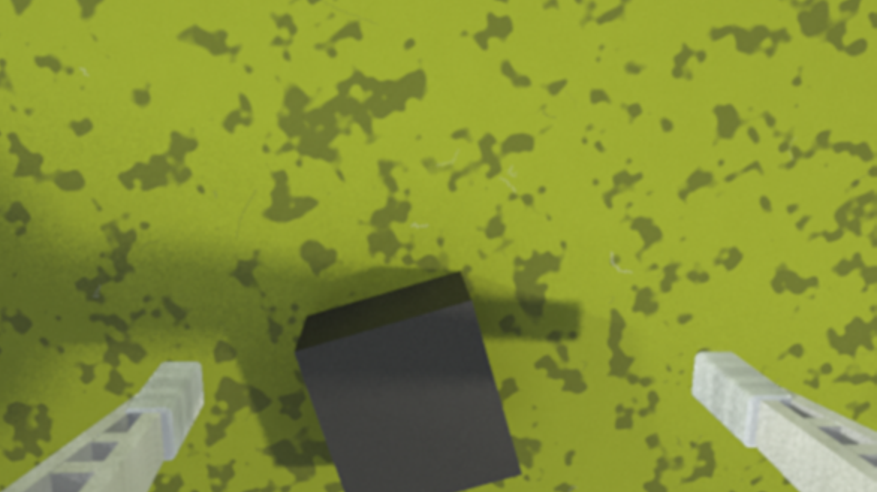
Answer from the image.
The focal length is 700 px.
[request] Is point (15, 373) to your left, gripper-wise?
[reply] yes
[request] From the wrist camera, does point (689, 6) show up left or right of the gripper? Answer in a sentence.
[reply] Point (689, 6) is positioned to the gripper's right.
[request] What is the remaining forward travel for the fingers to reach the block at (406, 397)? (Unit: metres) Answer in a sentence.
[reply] Counting only the direction the gripper points, the block at (406, 397) is ahead of the jaw tips by 0.007 m.
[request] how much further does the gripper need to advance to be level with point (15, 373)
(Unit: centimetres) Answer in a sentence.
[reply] Counting only the direction the gripper points, point (15, 373) is ahead of the jaw tips by 3.0 cm.
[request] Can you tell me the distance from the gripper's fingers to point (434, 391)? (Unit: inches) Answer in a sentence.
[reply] The Euclidean distance from the gripper fingertips to point (434, 391) is 0.3 in.
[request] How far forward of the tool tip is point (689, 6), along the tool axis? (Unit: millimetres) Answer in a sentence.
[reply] In the gripper's forward direction, the gap from the tips to point (689, 6) measures 26 mm.
